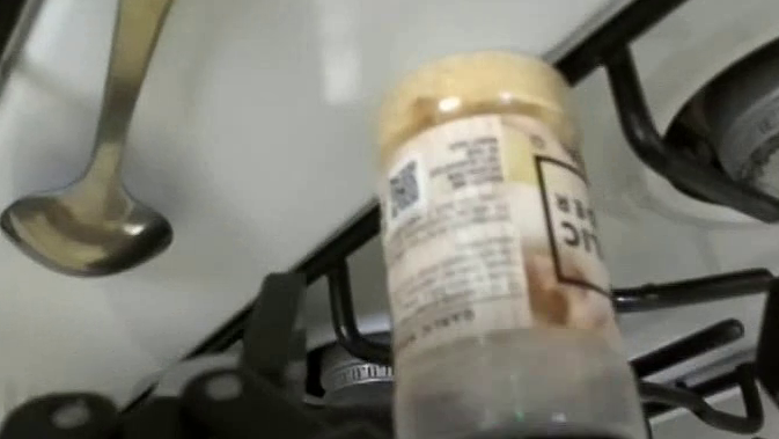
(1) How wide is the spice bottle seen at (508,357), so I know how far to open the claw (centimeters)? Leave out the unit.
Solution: 4.2
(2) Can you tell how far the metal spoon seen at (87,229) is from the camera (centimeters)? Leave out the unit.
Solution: 21.3
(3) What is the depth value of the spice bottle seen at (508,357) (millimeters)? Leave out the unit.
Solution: 146
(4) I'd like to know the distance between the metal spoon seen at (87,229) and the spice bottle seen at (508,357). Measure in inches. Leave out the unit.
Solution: 4.7
